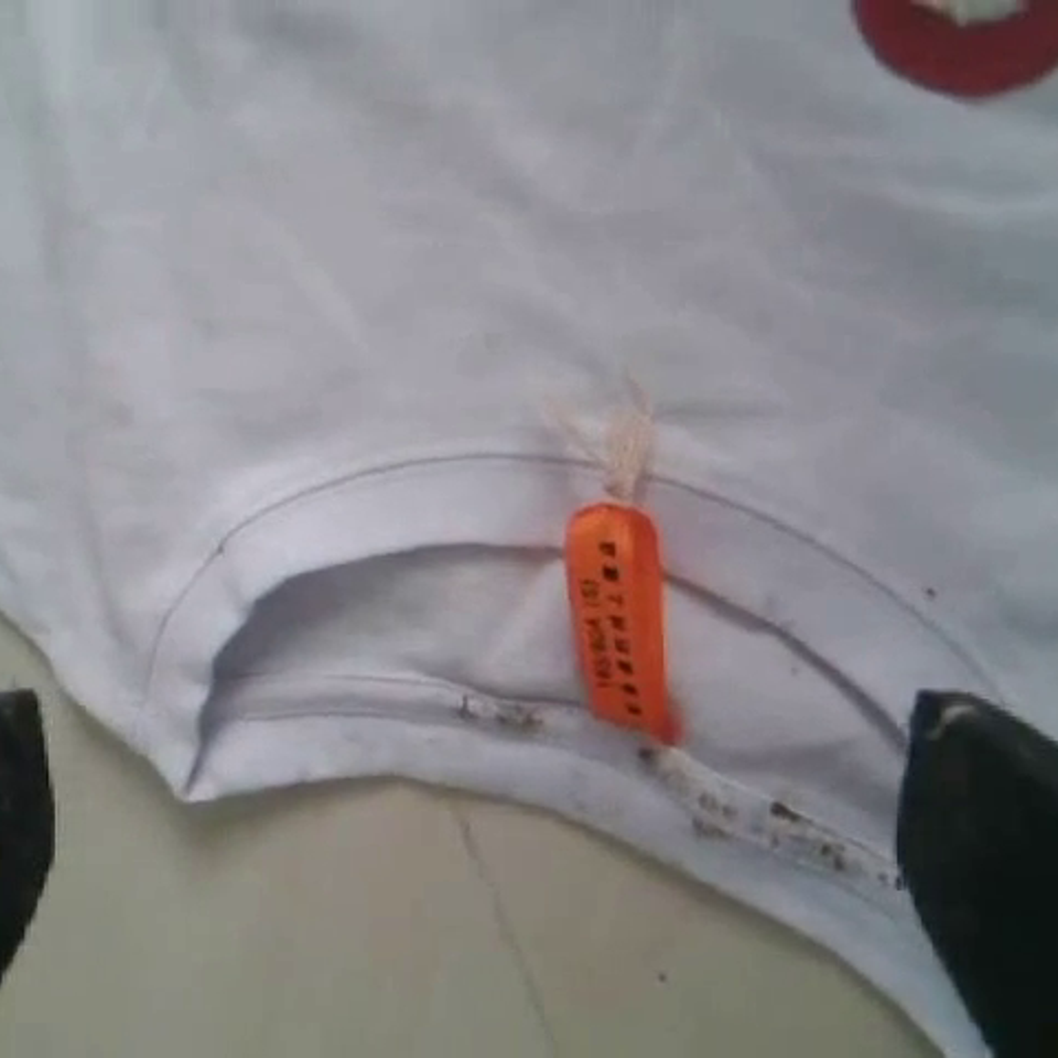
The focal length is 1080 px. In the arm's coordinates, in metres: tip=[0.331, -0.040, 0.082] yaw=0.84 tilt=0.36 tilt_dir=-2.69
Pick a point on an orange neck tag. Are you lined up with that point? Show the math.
Orange neck tag: pixel (622, 620)
Going straight down, the gripper lands at: (633, 553)
Error right in the picture ≈ -0.002 m
Error up in the picture ≈ -0.014 m
Picture right, in the arm's axes = (cos(yaw), sin(yaw)) = (cos(0.84), sin(0.84)) = (0.667, 0.745)
Picture up, in the arm's axes = (-sin(yaw), cos(yaw)) = (-0.745, 0.667)
Move = error right × picture right + error up × picture up = -0.002 × (0.667, 0.745) + (-0.014) × (-0.745, 0.667) = (0.009, -0.011) m
Target = tip + move = (0.331, -0.040) + (0.009, -0.011) = (0.340, -0.051) m
Length of the move = √(0.009² + (-0.011)²) = 0.014 m
Lined up (within 0.02 m)? 0.014 < 0.02, so yes
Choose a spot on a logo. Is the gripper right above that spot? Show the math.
Logo: pixel (979, 34)
Going straight down, the gripper lands at: (633, 553)
Error right in the picture ≈ 0.051 m
Error up in the picture ≈ 0.089 m
Picture right, in the arm's axes = (cos(yaw), sin(yaw)) = (cos(0.84), sin(0.84)) = (0.667, 0.745)
Picture up, in the arm's axes = (-sin(yaw), cos(yaw)) = (-0.745, 0.667)
Move = error right × picture right + error up × picture up = 0.051 × (0.667, 0.745) + 0.089 × (-0.745, 0.667) = (-0.032, 0.097) m
Target = tip + move = (0.331, -0.040) + (-0.032, 0.097) = (0.299, 0.057) m
Length of the move = √((-0.032)² + 0.097²) = 0.102 m
Lined up (within 0.02 m)? 0.102 ≥ 0.02, so no
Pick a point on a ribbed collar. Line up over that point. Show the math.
Ribbed collar: pixel (433, 706)
Going straight down, the gripper lands at: (633, 553)
Error right in the picture ≈ -0.046 m
Error up in the picture ≈ -0.044 m
Picture right, in the arm's axes = (cos(yaw), sin(yaw)) = (cos(0.84), sin(0.84)) = (0.667, 0.745)
Picture up, in the arm's axes = (-sin(yaw), cos(yaw)) = (-0.745, 0.667)
Move = error right × picture right + error up × picture up = -0.046 × (0.667, 0.745) + (-0.044) × (-0.745, 0.667) = (0.002, -0.064) m
Target = tip + move = (0.331, -0.040) + (0.002, -0.064) = (0.333, -0.104) m
Length of the move = √(0.002² + (-0.064)²) = 0.064 m
Lined up before the move (within 0.02 m)? 0.064 ≥ 0.02, so no
